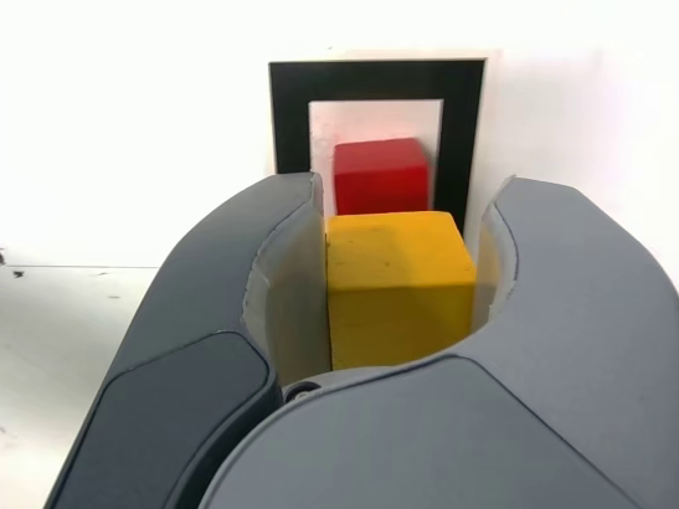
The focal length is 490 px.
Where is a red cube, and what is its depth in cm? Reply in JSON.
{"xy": [381, 176], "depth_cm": 20.1}
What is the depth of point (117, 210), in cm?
25.6
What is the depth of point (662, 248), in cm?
25.3
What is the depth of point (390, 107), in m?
0.226
